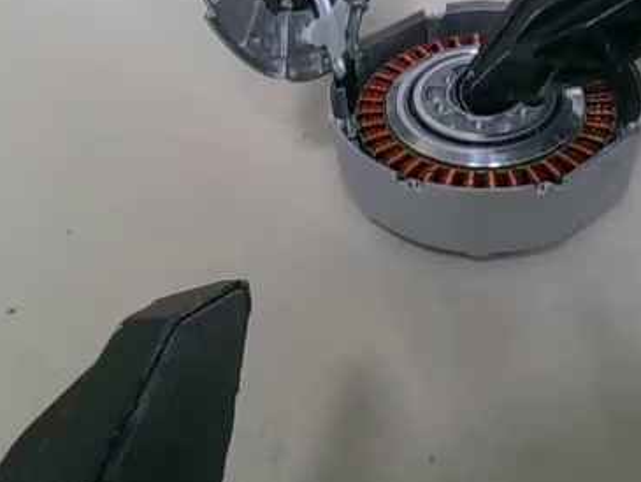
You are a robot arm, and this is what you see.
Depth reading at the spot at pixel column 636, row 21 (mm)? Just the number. 149
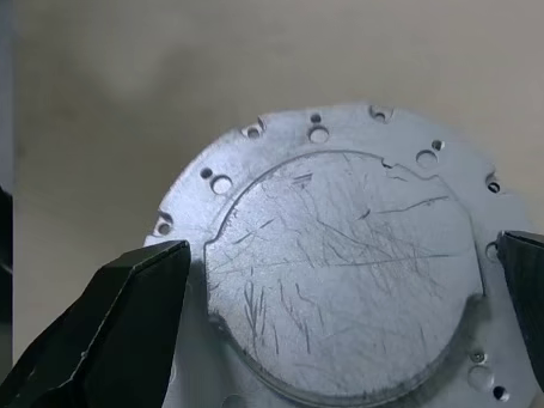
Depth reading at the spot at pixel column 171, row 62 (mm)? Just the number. 190
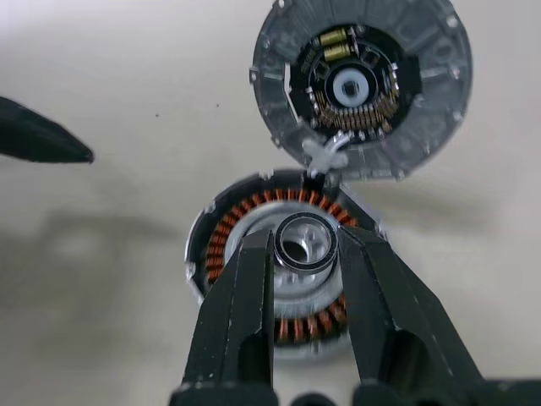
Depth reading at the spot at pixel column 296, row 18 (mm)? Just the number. 122
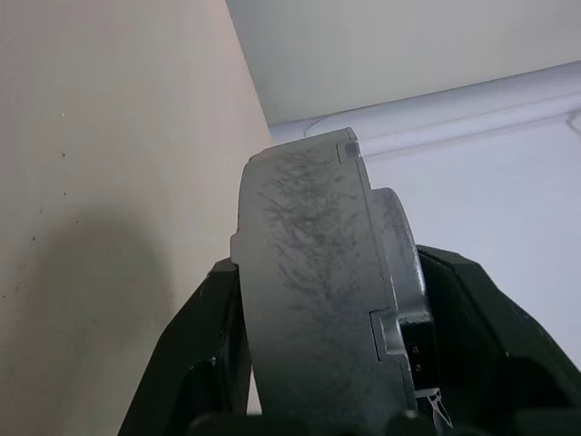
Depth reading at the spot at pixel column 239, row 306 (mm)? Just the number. 74
